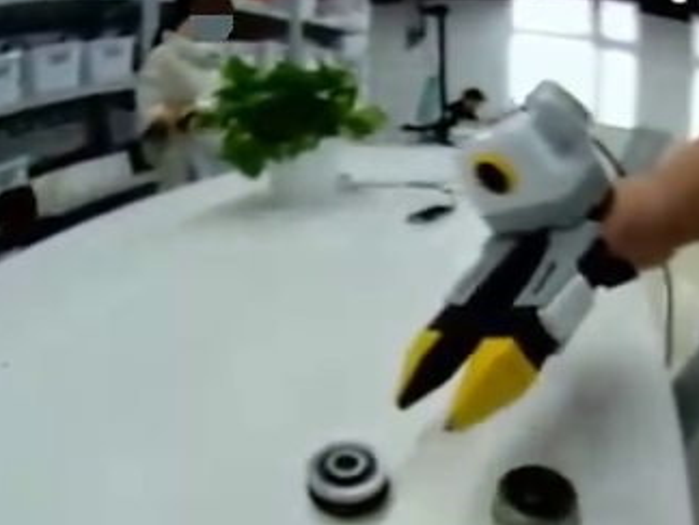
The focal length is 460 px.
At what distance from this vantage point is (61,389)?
32.7cm

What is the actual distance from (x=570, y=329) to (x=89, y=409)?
33.3 cm

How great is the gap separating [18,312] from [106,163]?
7.006 feet

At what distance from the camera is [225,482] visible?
0.23 m

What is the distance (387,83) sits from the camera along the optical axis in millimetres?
4451

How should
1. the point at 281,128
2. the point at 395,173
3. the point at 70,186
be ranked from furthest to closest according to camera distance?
the point at 70,186
the point at 395,173
the point at 281,128

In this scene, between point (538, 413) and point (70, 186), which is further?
point (70, 186)

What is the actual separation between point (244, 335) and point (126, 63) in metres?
2.30

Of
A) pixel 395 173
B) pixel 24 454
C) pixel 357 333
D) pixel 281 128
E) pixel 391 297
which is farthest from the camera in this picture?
pixel 395 173

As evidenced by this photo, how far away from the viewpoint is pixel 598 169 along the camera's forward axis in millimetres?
232

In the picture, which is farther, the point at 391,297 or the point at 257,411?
the point at 391,297

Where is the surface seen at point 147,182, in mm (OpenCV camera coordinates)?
(-1151, -505, 2457)

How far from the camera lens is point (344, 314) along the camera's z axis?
0.42 m

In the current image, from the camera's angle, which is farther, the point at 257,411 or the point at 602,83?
the point at 602,83

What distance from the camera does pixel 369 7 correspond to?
162.65 inches

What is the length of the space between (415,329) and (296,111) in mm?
561

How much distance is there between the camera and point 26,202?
6.170ft

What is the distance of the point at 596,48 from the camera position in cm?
379.6

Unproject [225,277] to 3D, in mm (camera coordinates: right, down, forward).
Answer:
(-148, 14, 538)

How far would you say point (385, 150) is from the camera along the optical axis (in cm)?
173.2

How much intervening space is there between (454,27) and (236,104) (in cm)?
434.0

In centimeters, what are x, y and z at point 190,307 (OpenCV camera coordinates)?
(-16.6, 4.2, 46.1)

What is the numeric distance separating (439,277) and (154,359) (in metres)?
0.30
